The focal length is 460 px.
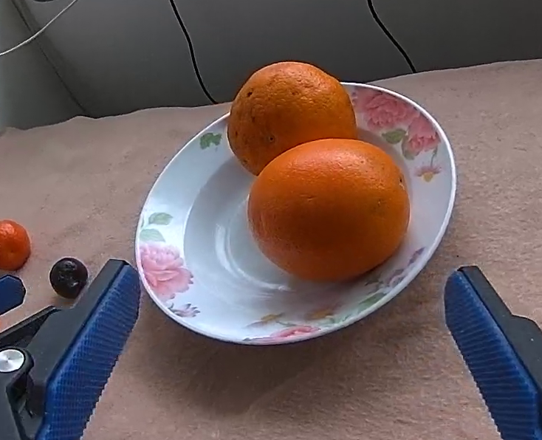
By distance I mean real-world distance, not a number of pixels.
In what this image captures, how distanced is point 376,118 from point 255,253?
10.6cm

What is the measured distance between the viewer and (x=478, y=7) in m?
0.369

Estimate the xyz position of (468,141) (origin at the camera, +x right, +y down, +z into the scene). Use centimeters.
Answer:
(11.8, -4.5, 25.2)

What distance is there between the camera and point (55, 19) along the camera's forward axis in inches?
20.80

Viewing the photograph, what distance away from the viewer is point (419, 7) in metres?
0.387

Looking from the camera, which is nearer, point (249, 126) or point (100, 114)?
point (249, 126)

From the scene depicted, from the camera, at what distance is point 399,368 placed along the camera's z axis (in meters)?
0.186

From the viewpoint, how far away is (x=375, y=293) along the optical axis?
0.186 meters

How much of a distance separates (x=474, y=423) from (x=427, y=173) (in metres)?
0.123

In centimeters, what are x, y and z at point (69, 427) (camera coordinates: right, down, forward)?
(-3.7, 4.0, 7.3)

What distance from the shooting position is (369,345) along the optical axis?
7.81 inches

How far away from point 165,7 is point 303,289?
0.390 m

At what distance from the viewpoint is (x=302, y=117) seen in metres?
0.226

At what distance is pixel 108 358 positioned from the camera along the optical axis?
9.5 centimetres

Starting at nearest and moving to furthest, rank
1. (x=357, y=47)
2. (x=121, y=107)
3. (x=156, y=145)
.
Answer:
(x=156, y=145) < (x=357, y=47) < (x=121, y=107)

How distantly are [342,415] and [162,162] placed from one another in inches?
9.43

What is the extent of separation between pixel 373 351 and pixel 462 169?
11.6 cm

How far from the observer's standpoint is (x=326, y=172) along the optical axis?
0.182m

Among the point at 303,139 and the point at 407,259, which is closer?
the point at 407,259

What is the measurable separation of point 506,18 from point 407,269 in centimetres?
33.1

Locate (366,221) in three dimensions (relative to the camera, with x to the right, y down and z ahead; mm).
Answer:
(38, 1, 178)

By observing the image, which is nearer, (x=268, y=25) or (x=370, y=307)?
(x=370, y=307)

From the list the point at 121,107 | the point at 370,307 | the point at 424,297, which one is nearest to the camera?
the point at 370,307
